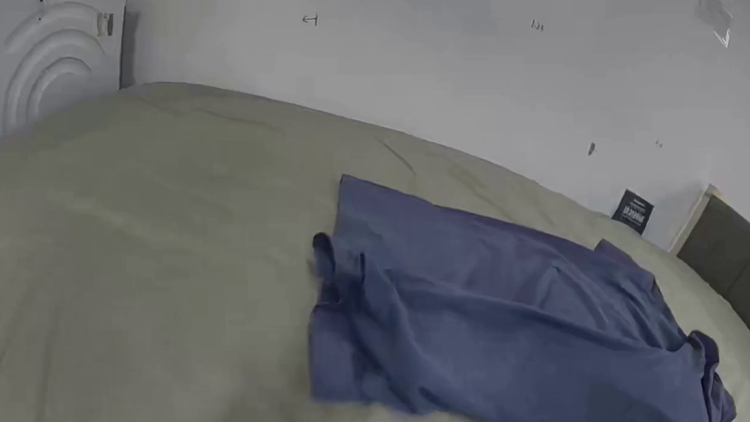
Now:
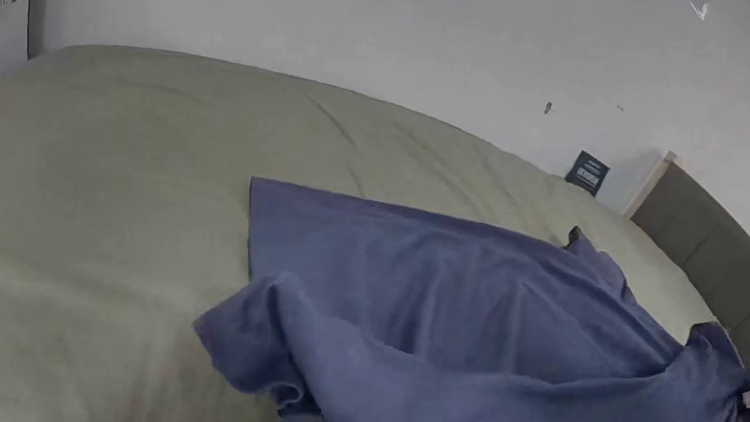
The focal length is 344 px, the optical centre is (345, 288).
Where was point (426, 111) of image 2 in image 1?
[479, 154]
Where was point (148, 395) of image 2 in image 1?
[250, 315]
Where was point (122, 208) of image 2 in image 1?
[228, 197]
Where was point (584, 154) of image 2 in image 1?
[628, 193]
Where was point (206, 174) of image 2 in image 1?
[295, 183]
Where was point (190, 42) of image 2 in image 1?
[266, 87]
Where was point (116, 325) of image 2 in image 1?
[225, 269]
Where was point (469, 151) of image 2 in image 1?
[518, 187]
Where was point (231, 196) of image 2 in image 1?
[316, 199]
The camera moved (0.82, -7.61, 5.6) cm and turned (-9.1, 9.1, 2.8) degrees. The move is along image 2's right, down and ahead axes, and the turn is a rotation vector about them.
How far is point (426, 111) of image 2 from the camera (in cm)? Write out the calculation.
Match in image 1: (479, 154)
Lens distortion: too large to triangulate
Estimated depth ≈ 89.4 cm
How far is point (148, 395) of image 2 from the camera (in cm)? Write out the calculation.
Match in image 1: (250, 315)
Lens distortion: too large to triangulate
Estimated depth ≈ 17.5 cm
